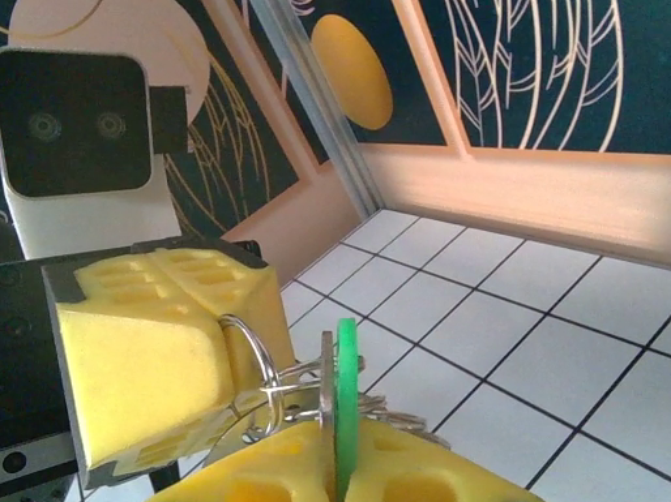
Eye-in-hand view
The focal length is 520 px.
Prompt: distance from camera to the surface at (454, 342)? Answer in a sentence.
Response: The distance between the lens and the surface at (454, 342) is 21.8 inches.

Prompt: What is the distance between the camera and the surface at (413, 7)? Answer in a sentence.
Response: The estimated depth of the surface at (413, 7) from the camera is 23.0 inches.

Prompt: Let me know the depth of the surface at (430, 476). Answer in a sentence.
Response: The z-distance from the camera to the surface at (430, 476) is 2.8 inches.

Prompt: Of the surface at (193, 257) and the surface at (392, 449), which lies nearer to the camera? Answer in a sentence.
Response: Of the surface at (193, 257) and the surface at (392, 449), the shallower in depth is the surface at (392, 449).

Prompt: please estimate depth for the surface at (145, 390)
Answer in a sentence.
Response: From the viewpoint of this photo, the surface at (145, 390) is 3.8 inches away.

